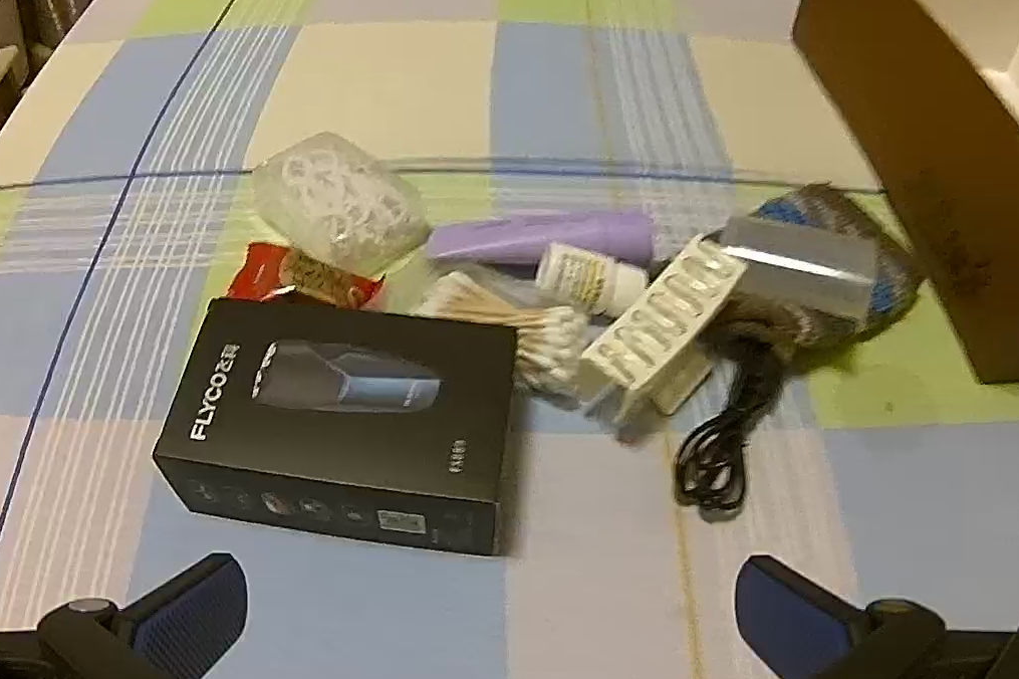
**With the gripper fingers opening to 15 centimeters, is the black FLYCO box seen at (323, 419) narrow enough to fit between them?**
yes

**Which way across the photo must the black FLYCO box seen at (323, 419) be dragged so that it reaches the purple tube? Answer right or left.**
right

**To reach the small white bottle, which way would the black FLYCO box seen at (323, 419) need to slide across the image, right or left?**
right

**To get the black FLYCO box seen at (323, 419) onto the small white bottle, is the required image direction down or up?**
up

